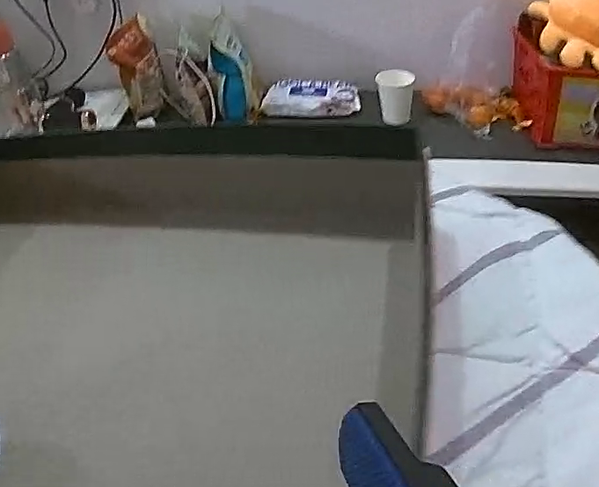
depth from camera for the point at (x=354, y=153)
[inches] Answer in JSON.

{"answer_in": 10.7}

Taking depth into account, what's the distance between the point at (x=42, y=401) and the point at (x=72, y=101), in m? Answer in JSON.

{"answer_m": 1.037}

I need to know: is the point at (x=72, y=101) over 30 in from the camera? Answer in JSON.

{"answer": true}

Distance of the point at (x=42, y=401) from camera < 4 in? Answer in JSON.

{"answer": false}

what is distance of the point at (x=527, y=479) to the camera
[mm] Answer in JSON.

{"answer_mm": 177}

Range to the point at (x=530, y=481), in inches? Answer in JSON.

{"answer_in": 6.9}

